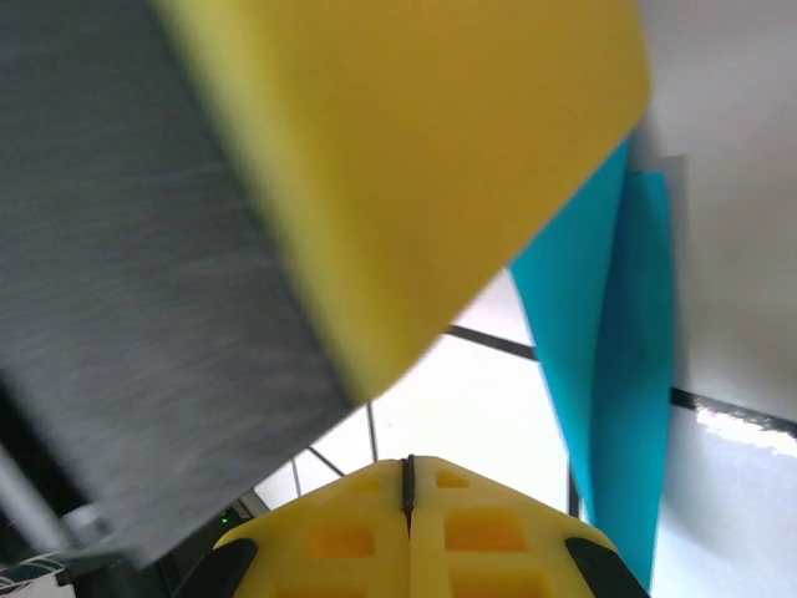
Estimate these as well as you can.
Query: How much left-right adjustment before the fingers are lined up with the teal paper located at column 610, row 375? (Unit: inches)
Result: 1.8 inches to the right to line up with the teal paper located at column 610, row 375.
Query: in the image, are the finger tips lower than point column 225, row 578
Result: No.
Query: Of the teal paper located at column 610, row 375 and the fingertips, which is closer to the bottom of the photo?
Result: The fingertips are closer to the bottom edge than the teal paper located at column 610, row 375.
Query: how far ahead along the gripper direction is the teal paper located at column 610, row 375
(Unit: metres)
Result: That'd be 0.026 metres.
